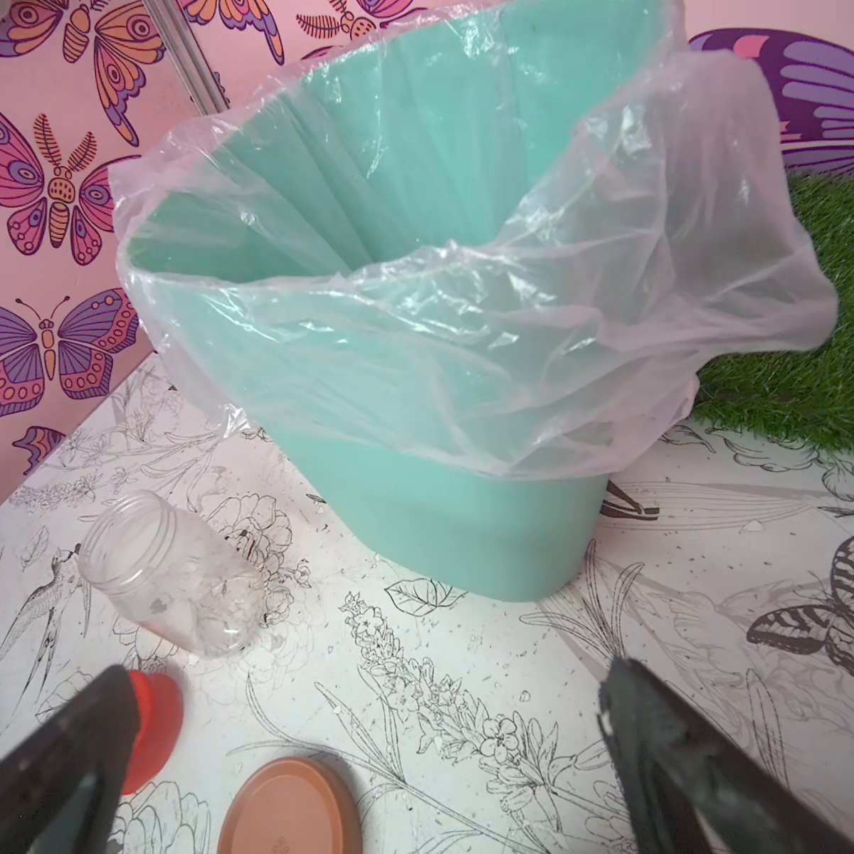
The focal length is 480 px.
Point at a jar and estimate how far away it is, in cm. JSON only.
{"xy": [155, 559], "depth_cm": 29.1}
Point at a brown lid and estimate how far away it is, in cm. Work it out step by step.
Position in the image: (292, 813)
Edge pixels: (230, 805), (355, 805)
Size in pixels = 355 - 230 = 125 px
Real size: about 7.7 cm
Depth = focal length * real size / size in pixels = 480 * 7.7 / 125 = 29.6 cm
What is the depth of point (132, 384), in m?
0.67
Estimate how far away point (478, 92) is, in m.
0.27
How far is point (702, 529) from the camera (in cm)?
30.9
